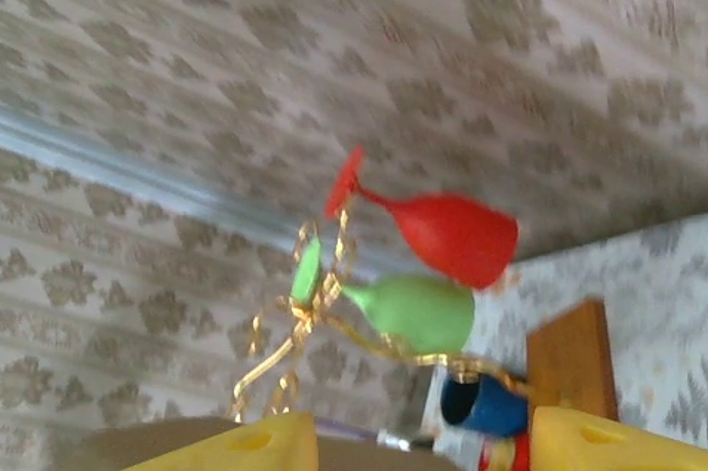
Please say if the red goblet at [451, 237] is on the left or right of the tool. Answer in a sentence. From the hand's current position, the red goblet at [451, 237] is to the right.
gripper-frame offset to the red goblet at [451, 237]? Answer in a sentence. The gripper should go 32 mm right, 172 mm down and 402 mm forward.
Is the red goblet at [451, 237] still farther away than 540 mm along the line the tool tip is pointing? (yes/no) No.
